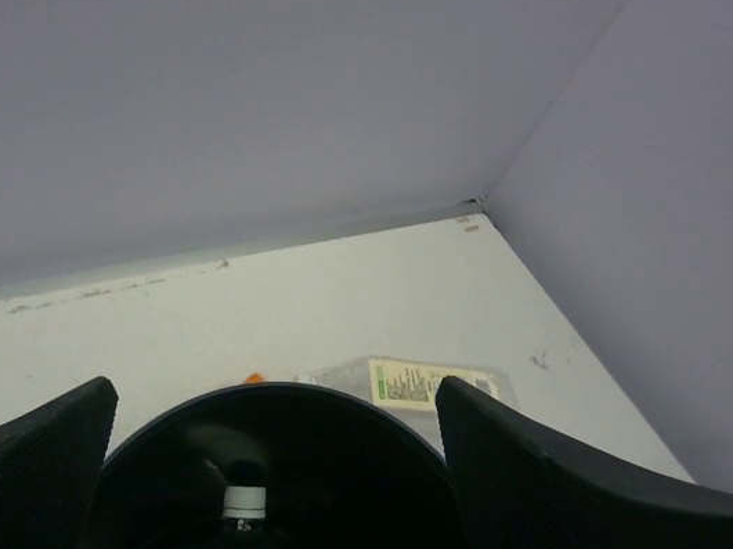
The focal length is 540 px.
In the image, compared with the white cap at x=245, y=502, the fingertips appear higher.
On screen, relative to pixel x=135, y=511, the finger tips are higher.
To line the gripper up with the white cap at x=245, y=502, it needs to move 3 cm left.
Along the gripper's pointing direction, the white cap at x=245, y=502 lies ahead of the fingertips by 8 cm.
